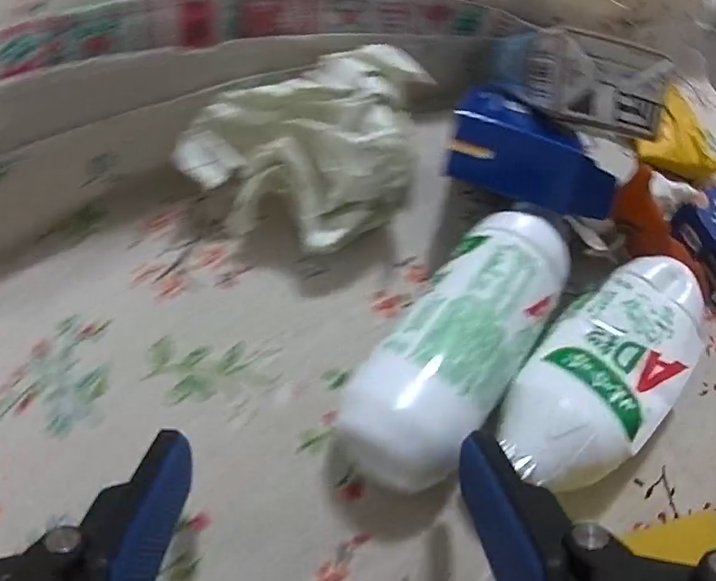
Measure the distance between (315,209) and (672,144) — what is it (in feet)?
0.724

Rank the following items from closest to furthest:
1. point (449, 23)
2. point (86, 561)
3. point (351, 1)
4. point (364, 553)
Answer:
1. point (86, 561)
2. point (364, 553)
3. point (351, 1)
4. point (449, 23)

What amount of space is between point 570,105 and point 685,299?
83 millimetres

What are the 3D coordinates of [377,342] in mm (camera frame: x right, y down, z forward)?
(7, 18, 170)

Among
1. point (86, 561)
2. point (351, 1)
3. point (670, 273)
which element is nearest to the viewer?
point (86, 561)

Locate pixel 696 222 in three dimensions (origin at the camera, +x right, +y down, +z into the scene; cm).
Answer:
(15.9, -3.3, 19.4)

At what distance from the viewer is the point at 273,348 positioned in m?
0.165

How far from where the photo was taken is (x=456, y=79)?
252 millimetres

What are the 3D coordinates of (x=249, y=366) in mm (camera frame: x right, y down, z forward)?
(-35, 25, 160)

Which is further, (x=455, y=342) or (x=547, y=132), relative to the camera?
(x=547, y=132)

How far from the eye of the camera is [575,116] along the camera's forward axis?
162 millimetres

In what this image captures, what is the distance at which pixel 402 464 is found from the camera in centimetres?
12.3

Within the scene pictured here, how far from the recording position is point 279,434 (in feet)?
0.486

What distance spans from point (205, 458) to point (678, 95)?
38.0 cm

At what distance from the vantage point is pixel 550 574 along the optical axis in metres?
0.067

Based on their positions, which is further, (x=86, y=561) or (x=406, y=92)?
(x=406, y=92)

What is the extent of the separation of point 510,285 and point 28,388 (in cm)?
16.5

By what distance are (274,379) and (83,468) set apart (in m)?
0.070

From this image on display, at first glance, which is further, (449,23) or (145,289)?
(449,23)

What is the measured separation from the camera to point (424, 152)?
226mm

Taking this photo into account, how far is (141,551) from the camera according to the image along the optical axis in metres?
0.077

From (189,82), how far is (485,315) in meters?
0.134

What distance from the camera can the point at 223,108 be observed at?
0.175 meters
